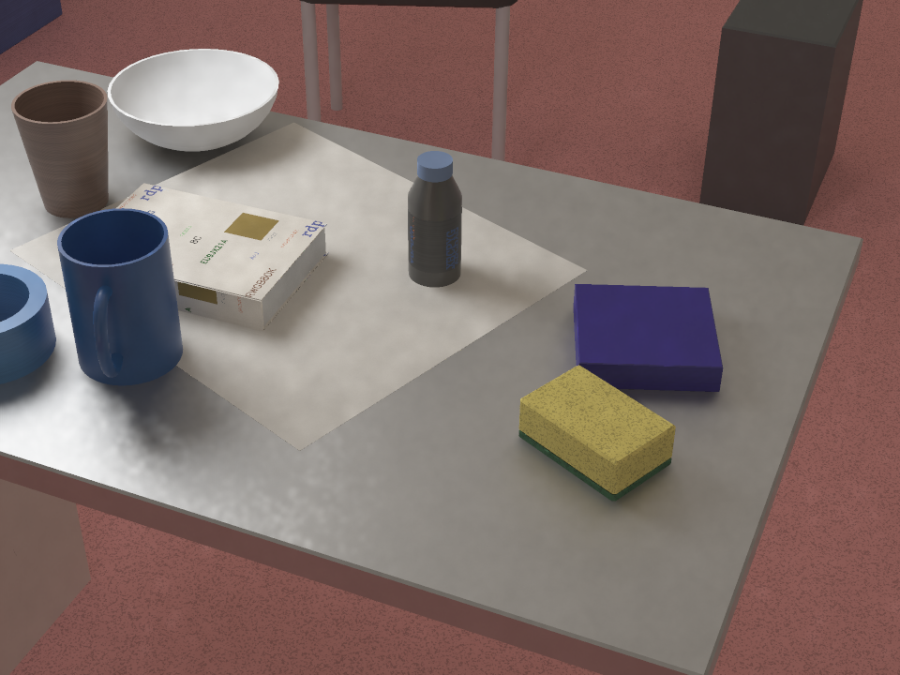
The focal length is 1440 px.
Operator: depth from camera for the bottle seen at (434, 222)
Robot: around 1.22 m
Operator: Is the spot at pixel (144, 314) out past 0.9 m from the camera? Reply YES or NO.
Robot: YES
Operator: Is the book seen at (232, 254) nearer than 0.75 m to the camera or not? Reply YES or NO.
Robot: NO
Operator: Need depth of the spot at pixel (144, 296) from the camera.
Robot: around 1.10 m
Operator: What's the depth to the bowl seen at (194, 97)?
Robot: around 1.51 m
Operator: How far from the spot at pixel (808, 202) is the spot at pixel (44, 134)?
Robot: around 1.99 m
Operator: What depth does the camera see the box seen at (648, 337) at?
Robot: around 1.16 m
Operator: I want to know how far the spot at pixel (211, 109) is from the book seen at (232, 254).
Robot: around 0.32 m
